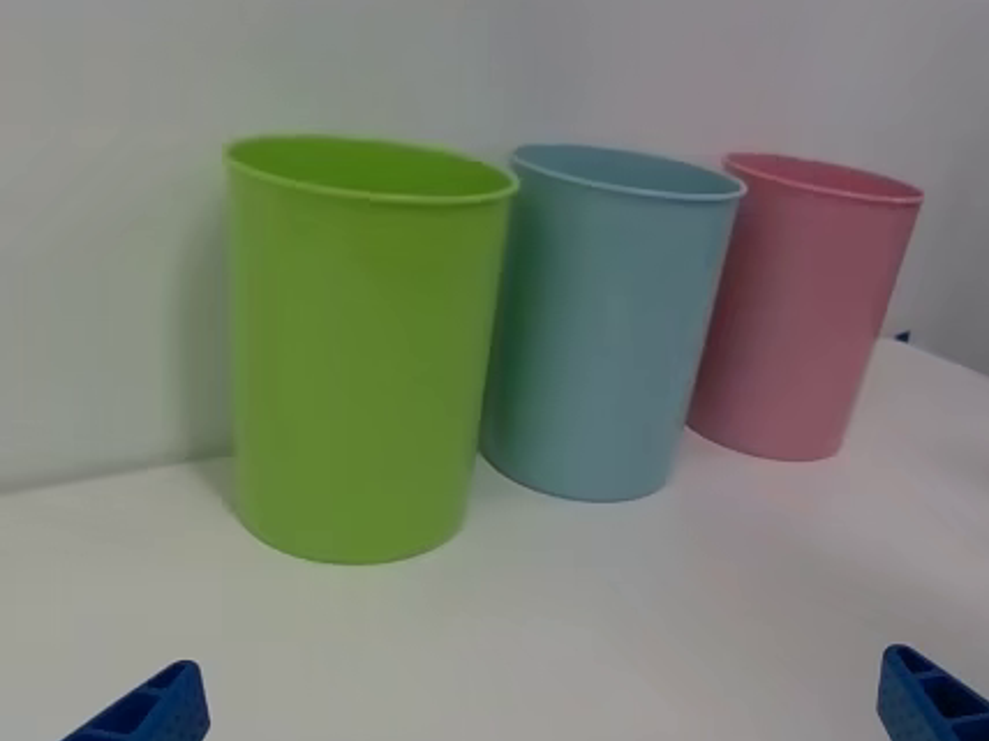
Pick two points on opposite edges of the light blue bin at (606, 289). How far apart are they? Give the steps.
True size ≈ 26.0 cm
Opposite edges: (588, 500), (632, 152)
Size in pixels = √((632 − 588)² + (500 − 152)²) = 351 px
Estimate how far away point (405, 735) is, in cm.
41.0
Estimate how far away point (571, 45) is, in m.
0.631
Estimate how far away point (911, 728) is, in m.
0.135
